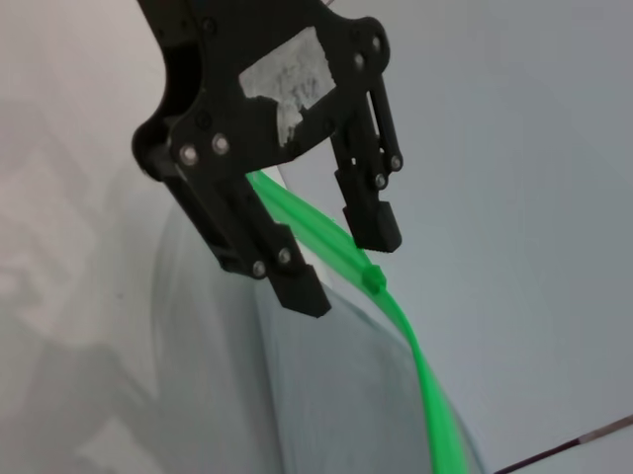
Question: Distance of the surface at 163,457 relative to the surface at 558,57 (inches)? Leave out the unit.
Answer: 14.3

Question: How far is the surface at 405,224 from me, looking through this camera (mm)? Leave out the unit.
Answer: 480

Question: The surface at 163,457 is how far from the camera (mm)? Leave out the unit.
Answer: 277

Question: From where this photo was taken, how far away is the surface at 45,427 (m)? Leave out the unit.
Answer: 0.244

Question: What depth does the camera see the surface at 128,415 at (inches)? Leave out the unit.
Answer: 10.8

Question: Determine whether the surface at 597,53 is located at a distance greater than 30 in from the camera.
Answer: no

